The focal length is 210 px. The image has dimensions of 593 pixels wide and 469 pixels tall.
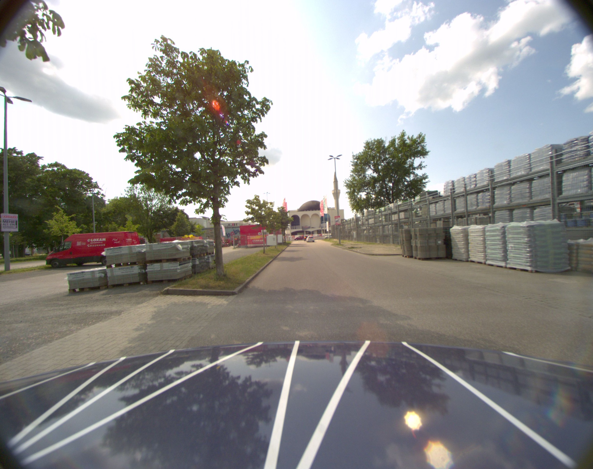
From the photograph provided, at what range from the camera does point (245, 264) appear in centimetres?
1154

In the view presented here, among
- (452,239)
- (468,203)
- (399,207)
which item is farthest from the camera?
(399,207)

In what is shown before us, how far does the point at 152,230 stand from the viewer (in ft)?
201

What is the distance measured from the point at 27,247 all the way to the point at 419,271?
70.0m

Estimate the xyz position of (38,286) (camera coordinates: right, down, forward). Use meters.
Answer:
(-12.01, 2.29, 9.63)

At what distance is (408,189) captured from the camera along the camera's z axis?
149 feet

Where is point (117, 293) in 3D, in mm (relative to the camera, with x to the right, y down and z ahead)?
(-5960, 1861, 6882)

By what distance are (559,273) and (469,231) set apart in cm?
307

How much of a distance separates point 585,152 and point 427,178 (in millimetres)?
40113

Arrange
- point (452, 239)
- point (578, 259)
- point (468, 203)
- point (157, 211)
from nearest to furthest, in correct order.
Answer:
point (578, 259), point (452, 239), point (468, 203), point (157, 211)

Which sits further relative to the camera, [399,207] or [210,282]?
[399,207]

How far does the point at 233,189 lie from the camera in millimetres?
8075

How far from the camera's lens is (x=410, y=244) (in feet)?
37.9

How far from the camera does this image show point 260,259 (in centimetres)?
1378

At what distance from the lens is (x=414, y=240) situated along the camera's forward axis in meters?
11.0

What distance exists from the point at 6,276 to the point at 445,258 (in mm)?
26459

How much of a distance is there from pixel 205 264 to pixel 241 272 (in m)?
1.87

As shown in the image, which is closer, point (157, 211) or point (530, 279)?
point (530, 279)

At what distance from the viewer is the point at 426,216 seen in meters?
17.3

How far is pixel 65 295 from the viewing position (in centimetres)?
752

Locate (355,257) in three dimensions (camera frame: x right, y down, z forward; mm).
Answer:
(4192, 1446, 14999)

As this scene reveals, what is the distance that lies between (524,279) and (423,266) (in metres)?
3.29

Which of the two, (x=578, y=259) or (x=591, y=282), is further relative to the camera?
(x=578, y=259)
